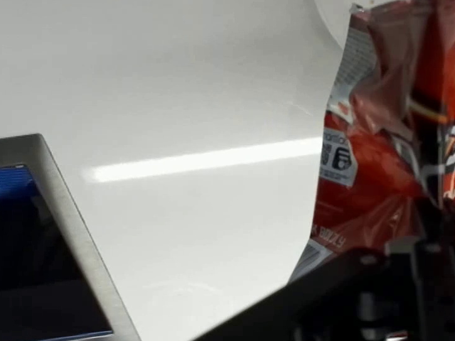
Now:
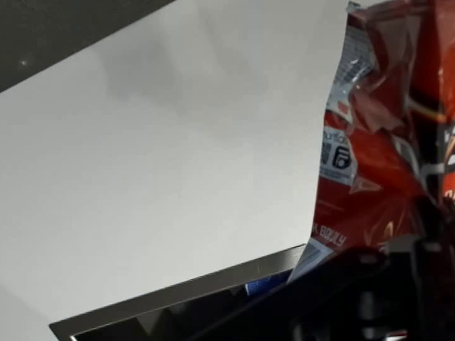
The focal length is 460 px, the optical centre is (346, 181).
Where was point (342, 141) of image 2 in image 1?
moved
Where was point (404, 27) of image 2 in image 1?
moved
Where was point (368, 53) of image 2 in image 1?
moved
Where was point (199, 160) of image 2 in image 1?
out of view
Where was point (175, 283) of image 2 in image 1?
out of view
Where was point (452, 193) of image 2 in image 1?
moved
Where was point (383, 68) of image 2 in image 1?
moved
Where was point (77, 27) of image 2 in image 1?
out of view
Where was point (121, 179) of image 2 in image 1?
out of view
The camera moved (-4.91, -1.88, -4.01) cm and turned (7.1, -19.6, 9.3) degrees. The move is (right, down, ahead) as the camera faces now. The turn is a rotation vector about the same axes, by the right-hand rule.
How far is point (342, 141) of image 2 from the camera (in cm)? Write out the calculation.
Match in image 1: it moved, so can't triangulate
Estimated depth ≈ 16.7 cm
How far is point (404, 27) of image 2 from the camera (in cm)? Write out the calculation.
Match in image 1: it moved, so can't triangulate
Estimated depth ≈ 14.3 cm
